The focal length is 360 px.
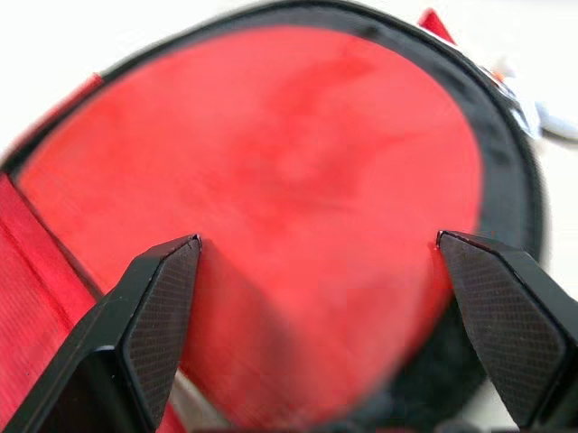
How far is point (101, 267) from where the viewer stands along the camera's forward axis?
11.2 centimetres

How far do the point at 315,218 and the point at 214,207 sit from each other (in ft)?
0.106

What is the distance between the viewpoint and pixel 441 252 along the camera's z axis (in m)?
0.101

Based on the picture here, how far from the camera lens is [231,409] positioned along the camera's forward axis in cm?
8.5

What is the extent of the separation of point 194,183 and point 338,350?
0.069m

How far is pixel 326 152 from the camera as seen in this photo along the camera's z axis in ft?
0.405

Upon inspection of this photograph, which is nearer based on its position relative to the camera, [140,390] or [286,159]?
[140,390]

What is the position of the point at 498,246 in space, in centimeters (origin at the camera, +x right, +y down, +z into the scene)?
(4.8, 0.7, 7.9)

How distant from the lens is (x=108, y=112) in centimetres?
15.1

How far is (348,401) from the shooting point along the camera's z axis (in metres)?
0.084

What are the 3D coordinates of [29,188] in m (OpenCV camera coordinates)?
(-0.095, -0.010, 0.130)

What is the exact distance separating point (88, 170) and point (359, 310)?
111 mm

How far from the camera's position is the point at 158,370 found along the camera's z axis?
6.8cm

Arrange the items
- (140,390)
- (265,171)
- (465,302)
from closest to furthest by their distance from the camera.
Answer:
(140,390) < (465,302) < (265,171)

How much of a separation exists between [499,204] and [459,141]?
27 mm

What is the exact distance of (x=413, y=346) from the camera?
0.090 m

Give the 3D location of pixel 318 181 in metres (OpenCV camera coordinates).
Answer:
(0.011, -0.012, 0.118)

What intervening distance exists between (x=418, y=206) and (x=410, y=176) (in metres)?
0.011

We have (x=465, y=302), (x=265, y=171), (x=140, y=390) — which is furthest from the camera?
(x=265, y=171)

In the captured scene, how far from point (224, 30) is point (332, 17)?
0.053 m

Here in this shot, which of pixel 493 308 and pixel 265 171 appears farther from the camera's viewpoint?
pixel 265 171

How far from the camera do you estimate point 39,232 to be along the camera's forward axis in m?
0.119

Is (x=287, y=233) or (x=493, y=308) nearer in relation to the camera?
(x=493, y=308)
